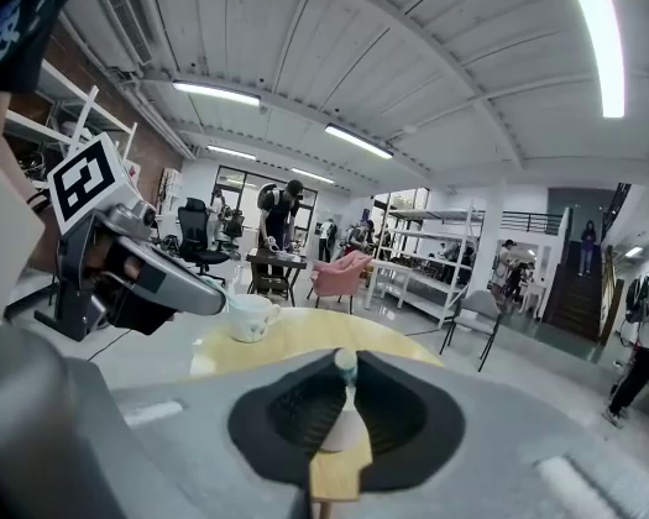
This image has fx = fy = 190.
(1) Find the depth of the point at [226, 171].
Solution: 476 centimetres
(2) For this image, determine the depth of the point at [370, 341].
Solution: 51 centimetres
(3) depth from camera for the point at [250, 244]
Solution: 399 centimetres
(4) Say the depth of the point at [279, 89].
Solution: 212 centimetres
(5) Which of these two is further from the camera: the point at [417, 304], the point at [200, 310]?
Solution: the point at [417, 304]
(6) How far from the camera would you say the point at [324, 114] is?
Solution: 252 centimetres
